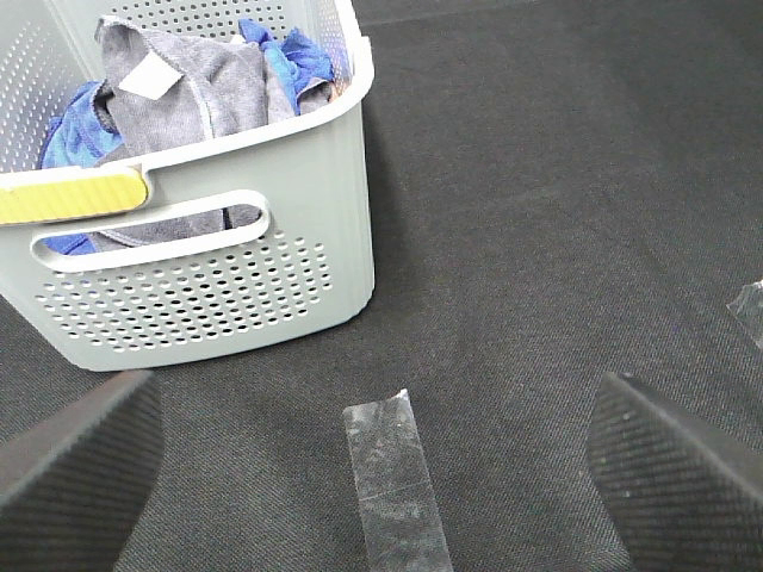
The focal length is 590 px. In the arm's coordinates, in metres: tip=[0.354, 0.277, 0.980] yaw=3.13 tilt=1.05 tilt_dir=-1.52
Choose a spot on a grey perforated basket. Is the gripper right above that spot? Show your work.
Grey perforated basket: pixel (239, 298)
Where the gripper would land: below the picture
Offset right in the picture ≈ -0.101 m
Offset up in the picture ≈ 0.161 m
Picture right, in the arm's axes = (cos(yaw), sin(yaw)) = (cos(3.13), sin(3.13)) = (-1.000, 0.012)
Picture up, in the arm's axes = (-sin(yaw), cos(yaw)) = (-0.012, -1.000)
Move = offset right · picture right + offset up · picture up = -0.101 · (-1.000, 0.012) + 0.161 · (-0.012, -1.000) = (0.099, -0.162) m
Goal = tip + move = (0.354, 0.277) + (0.099, -0.162) = (0.453, 0.115) m
Distance to move = √(0.099² + (-0.162)²) = 0.190 m
Lined up (within 0.02 m)? 0.190 ≥ 0.02, so no
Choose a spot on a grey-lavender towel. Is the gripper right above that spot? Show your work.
Grey-lavender towel: pixel (191, 84)
Where the gripper would land: below the picture
Offset right in the picture ≈ -0.142 m
Offset up in the picture ≈ 0.308 m
Picture right, in the arm's axes = (cos(yaw), sin(yaw)) = (cos(3.13), sin(3.13)) = (-1.000, 0.012)
Picture up, in the arm's axes = (-sin(yaw), cos(yaw)) = (-0.012, -1.000)
Move = offset right · picture right + offset up · picture up = -0.142 · (-1.000, 0.012) + 0.308 · (-0.012, -1.000) = (0.138, -0.310) m
Goal = tip + move = (0.354, 0.277) + (0.138, -0.310) = (0.492, -0.033) m
Distance to move = √(0.138² + (-0.310)²) = 0.339 m
Lined up (within 0.02 m)? 0.339 ≥ 0.02, so no
